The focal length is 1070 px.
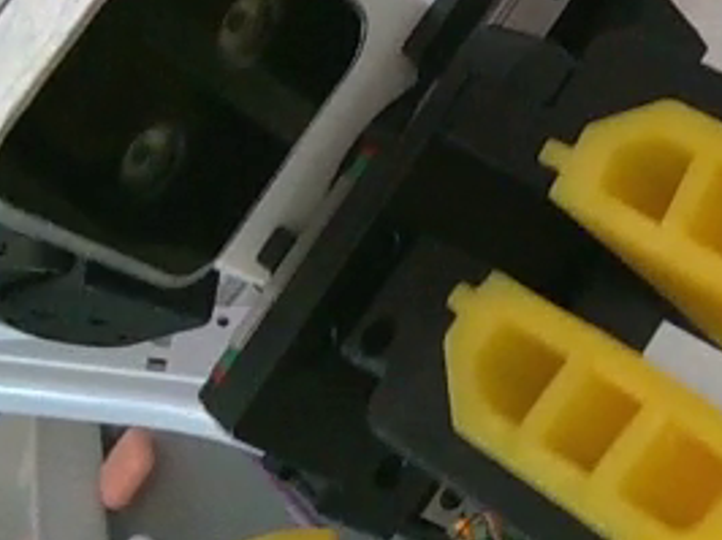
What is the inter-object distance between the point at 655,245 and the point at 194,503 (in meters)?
0.73

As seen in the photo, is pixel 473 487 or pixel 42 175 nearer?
pixel 42 175

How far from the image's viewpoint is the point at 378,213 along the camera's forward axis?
14.9 cm

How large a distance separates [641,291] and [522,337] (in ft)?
0.10

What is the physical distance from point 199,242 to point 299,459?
5.2 cm

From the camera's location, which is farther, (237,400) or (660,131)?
(237,400)

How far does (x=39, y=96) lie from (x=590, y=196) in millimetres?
66

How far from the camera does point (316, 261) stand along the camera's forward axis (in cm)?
15.5

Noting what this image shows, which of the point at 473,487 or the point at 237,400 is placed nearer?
the point at 473,487

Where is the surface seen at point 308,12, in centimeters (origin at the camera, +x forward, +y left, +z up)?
(11.9, 0.6, 2.9)

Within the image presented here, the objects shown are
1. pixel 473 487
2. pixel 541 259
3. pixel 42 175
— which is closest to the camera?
pixel 42 175

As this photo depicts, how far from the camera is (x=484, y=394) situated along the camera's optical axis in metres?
0.13

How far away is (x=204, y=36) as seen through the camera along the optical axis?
0.11 metres

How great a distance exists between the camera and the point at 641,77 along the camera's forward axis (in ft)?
0.44

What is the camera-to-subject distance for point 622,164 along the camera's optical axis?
0.435 ft

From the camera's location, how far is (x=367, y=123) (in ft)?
0.54

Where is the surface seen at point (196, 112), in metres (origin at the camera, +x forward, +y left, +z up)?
(0.116, 0.017, 0.017)

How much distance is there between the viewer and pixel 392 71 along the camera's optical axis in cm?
16.4

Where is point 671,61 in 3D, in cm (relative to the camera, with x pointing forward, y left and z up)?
(13.3, -4.0, 2.7)

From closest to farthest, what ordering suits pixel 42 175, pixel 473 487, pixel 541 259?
pixel 42 175 < pixel 473 487 < pixel 541 259

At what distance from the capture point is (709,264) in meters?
0.12

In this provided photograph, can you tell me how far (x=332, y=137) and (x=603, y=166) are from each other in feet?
0.15

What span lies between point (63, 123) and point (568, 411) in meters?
0.06
